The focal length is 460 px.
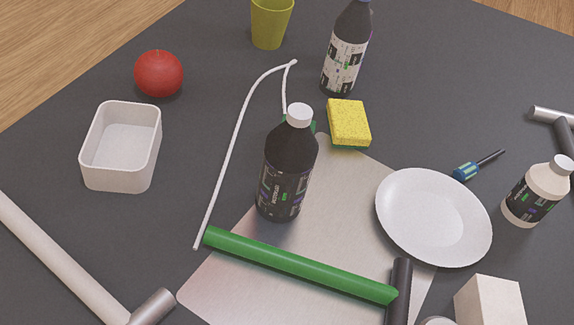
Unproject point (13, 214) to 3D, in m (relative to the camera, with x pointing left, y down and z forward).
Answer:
(0.335, 0.064, 0.560)

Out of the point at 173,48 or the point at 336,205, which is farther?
the point at 173,48

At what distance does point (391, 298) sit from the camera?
568 mm

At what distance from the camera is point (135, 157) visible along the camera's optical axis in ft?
2.222

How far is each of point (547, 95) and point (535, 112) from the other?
0.400 ft

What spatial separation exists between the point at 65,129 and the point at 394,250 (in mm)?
522

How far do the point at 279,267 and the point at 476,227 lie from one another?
12.21 inches

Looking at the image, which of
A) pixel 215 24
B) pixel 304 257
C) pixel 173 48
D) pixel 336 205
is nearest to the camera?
pixel 304 257

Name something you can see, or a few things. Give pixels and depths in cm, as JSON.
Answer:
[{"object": "bottle", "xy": [287, 166], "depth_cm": 55.3}, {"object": "hammer", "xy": [325, 272], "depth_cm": 57.5}, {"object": "screwdriver", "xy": [473, 167], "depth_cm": 74.7}]

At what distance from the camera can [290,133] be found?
0.538 meters

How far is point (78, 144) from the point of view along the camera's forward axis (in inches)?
26.79

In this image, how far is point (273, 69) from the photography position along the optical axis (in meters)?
0.866

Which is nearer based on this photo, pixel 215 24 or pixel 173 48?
pixel 173 48

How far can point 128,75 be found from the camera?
31.48 inches

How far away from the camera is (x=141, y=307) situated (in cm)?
51.0

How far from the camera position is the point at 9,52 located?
5.716 feet

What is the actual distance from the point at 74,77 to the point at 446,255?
1542mm

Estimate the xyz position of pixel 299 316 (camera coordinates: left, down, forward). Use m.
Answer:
(-0.015, 0.188, 0.557)
